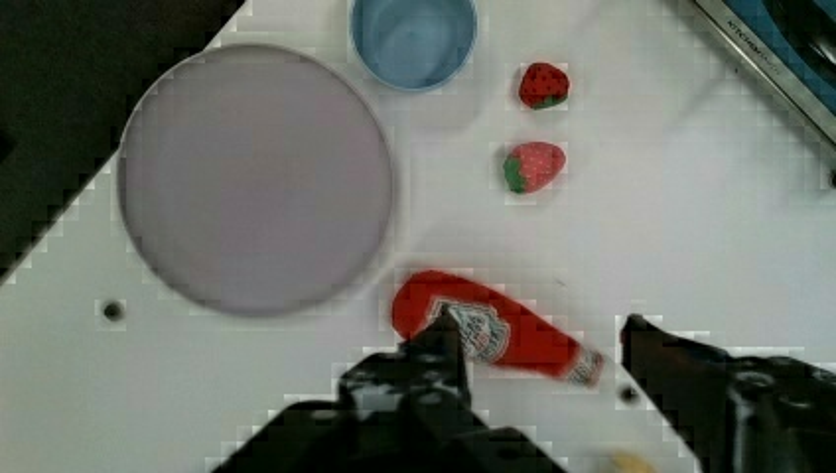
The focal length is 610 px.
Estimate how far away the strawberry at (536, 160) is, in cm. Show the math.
Real size ≈ 5.6 cm
Edge pixels: (509, 188), (552, 145)
Size in the image = sqrt((552 - 509)^2 + (188 - 145)^2) = 61 px
Depth = focal length * real size / size in the image = 610 * 5.6 / 61 = 56.0 cm
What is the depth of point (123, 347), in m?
0.56
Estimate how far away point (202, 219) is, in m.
0.56
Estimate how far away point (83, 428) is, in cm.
55.8
